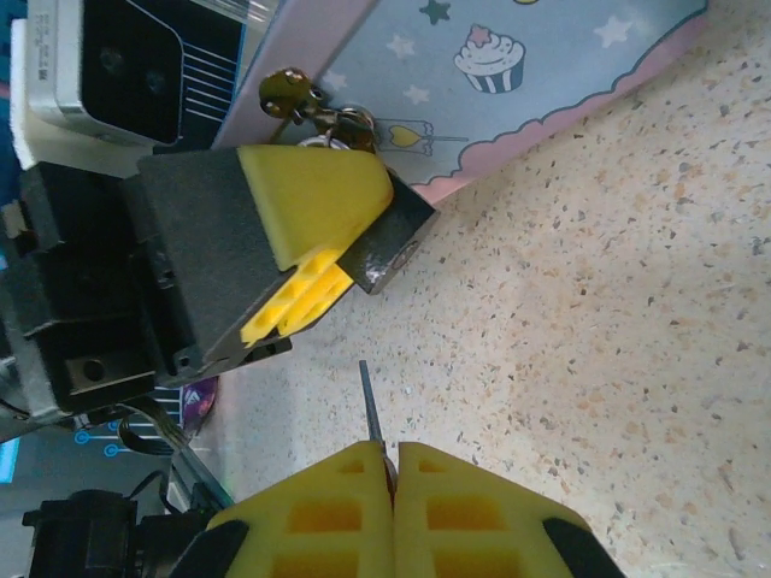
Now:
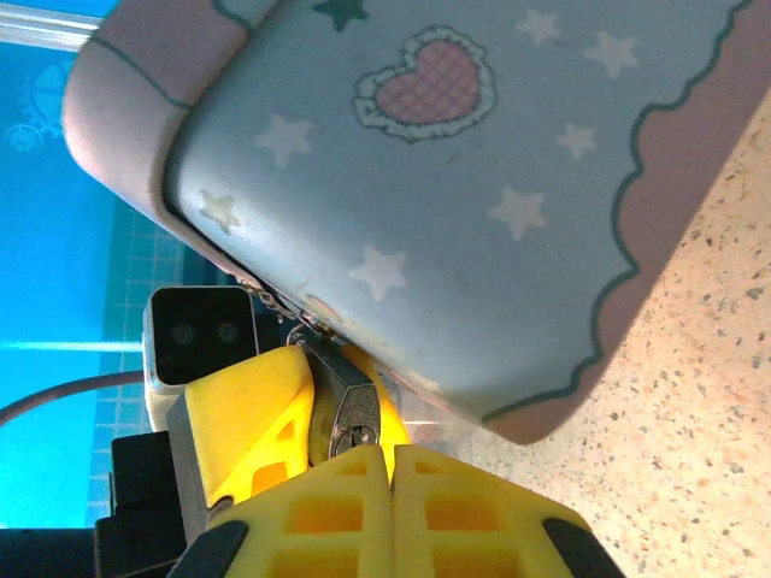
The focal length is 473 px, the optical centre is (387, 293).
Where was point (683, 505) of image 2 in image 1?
[486, 308]
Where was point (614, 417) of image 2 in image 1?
[442, 260]
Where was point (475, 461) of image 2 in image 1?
[312, 348]
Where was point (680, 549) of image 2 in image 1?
[479, 343]
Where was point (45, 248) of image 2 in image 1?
out of view
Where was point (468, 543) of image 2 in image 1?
on the gripper
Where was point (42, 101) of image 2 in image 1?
out of view
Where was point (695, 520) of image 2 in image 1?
[493, 316]
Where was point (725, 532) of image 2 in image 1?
[512, 315]
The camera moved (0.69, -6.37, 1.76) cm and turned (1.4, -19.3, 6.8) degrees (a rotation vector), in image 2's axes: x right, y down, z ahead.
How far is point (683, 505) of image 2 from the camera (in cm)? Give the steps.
Match in image 1: (486, 308)
Lens distortion: small
Corrected for the turn = (486, 308) rotated by (-1.4, 19.3, -6.8) degrees = (674, 299)
Shift in y = 299 - 505 = -206 px
Pixels from centre = 299 - 293 = 6 px
Depth = (focal length * move down - pixels from centre * move ahead) / shift = (473 * (-6.37) - 6 * 1.76) / (-206) = (-3013.01 - 10.56) / (-206) = -3023.57 / (-206) = 14.7 cm
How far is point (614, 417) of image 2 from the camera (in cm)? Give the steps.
Match in image 1: (442, 260)
Lens distortion: small
Corrected for the turn = (442, 260) rotated by (-1.4, 19.3, -6.8) degrees = (612, 252)
Shift in y = 252 - 417 = -165 px
Pixels from centre = 252 - 293 = -41 px
Depth = (focal length * move down - pixels from centre * move ahead) / shift = (473 * (-6.37) - (-41) * 1.76) / (-165) = (-3013.01 - (-72.16)) / (-165) = -2940.85 / (-165) = 17.8 cm
